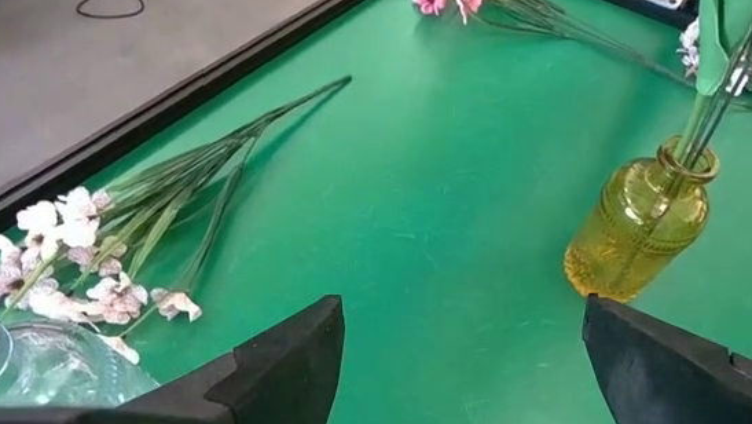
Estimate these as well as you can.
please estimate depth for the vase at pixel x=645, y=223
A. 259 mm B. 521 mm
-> A
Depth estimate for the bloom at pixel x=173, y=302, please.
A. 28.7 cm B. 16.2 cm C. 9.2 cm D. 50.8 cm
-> A
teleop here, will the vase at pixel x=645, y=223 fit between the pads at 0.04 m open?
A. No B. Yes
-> A
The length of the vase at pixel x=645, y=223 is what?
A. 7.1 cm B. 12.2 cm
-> B
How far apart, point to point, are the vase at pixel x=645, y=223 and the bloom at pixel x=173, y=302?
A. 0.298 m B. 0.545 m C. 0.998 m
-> A
